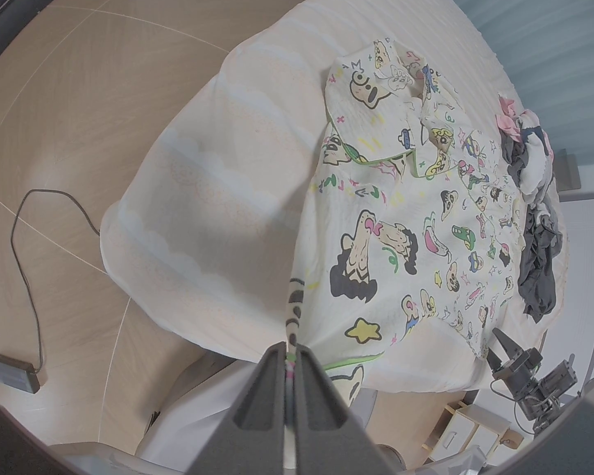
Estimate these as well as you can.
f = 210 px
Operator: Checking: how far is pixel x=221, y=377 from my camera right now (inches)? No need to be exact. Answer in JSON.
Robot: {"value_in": 14}
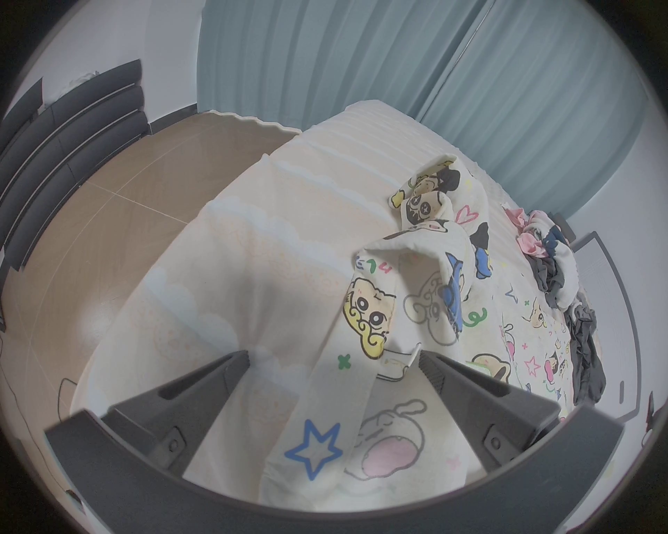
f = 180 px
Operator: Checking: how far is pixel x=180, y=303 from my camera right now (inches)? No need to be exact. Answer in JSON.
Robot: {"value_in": 3}
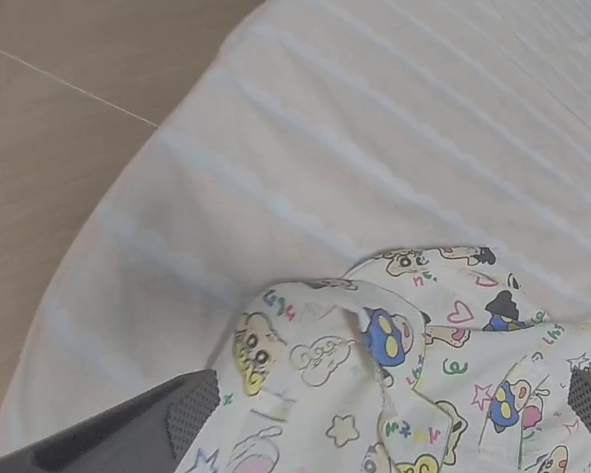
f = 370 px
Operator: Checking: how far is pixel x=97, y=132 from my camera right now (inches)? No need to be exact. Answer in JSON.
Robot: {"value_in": 28}
